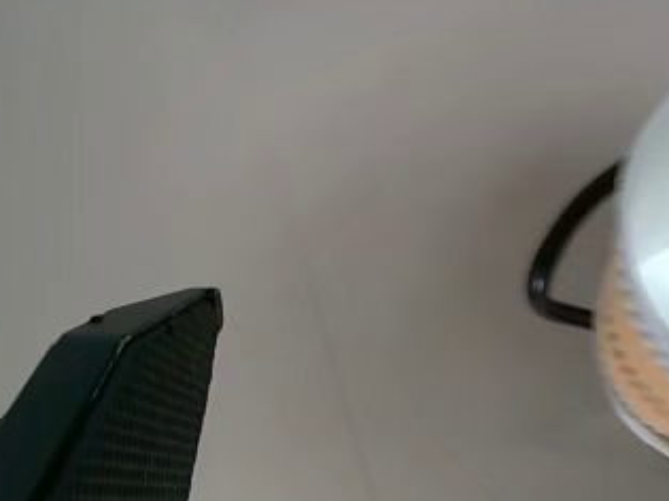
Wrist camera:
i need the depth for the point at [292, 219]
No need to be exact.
0.43 m.
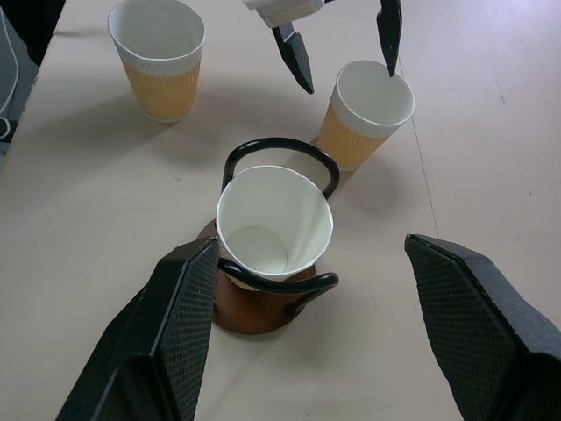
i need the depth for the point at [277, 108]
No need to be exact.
0.38 m.
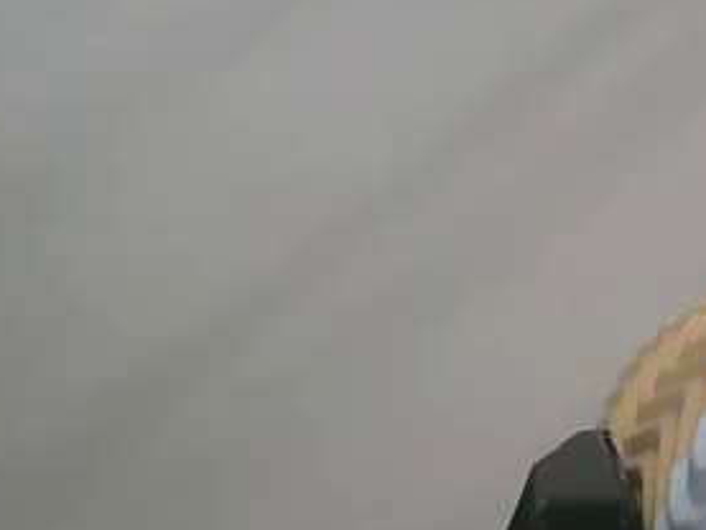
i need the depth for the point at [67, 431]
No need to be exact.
0.20 m.
